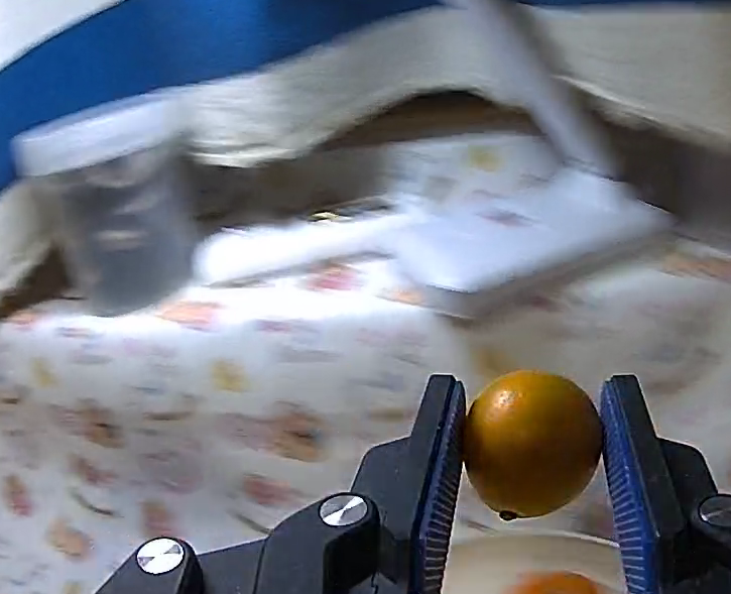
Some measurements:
1. What is the direct line distance between point (x=328, y=71) and point (x=411, y=509)? In mm, please.
272 millimetres
2. What's the z-distance of point (x=390, y=349) from the camera? In mm, please.
291 millimetres
3. What depth would a depth sensor at the camera report for point (x=218, y=122)? In mm, please.
315 millimetres
4. what is distance between point (x=572, y=130) and point (x=353, y=6)
In mm, please.
135 millimetres
5. Where along the depth axis is point (x=572, y=130), counting from the camera? In mm, please.
277 millimetres
6. i need the depth for point (x=353, y=6)
In mm, please.
307 millimetres
